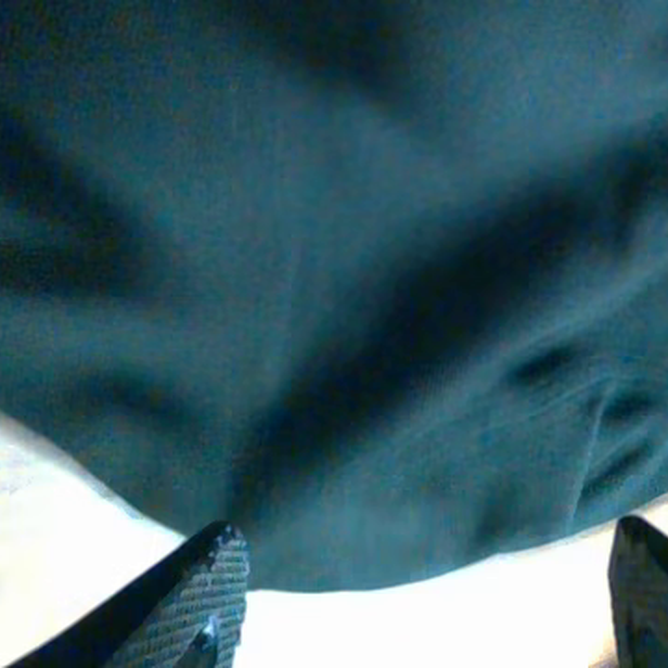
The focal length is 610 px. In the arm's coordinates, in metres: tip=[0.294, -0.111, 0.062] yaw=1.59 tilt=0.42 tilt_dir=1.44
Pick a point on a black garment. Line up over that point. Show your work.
Black garment: at (379, 262)
Going straight down, the gripper lands at: (296, 336)
Offset right in the picture ~ 0.023 m
Offset up in the picture ~ 0.017 m
Picture right, in the arm's axes = (cos(yaw), sin(yaw)) = (cos(1.59), sin(1.59)) = (-0.019, 1.000)
Picture up, in the arm's axes = (-sin(yaw), cos(yaw)) = (-1.000, -0.019)
Move = offset right * picture right + offset up * picture up = 0.023 * (-0.019, 1.000) + 0.017 * (-1.000, -0.019) = (-0.017, 0.023) m
Target = tip + move = (0.294, -0.111) + (-0.017, 0.023) = (0.277, -0.088) m
Distance to move = sqrt((-0.017)**2 + 0.023**2) = 0.029 m
Already lined up (within 0.02 m)? 0.029 >= 0.02, so no
